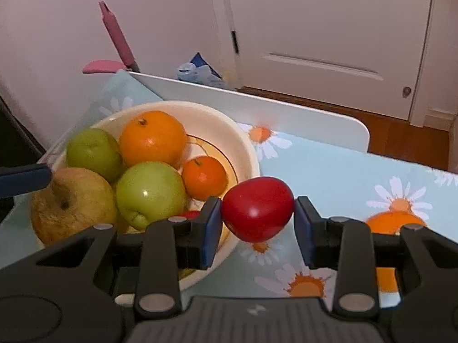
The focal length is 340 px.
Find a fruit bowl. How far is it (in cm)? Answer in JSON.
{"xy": [214, 134], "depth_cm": 31.5}
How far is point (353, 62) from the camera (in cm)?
126.1
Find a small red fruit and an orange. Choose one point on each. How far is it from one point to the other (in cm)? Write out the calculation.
Small red fruit: pixel (257, 208), depth ≈ 13.3 cm
Orange: pixel (155, 136), depth ≈ 27.9 cm
Difference across the image ≈ 8.7 cm
Depth difference = 27.9 - 13.3 = 14.6 cm
Straight-line distance = √(difference across the image² + depth difference²) = √(8.7² + 14.6²) = 17.0 cm
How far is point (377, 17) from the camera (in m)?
1.08
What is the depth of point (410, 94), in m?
1.24
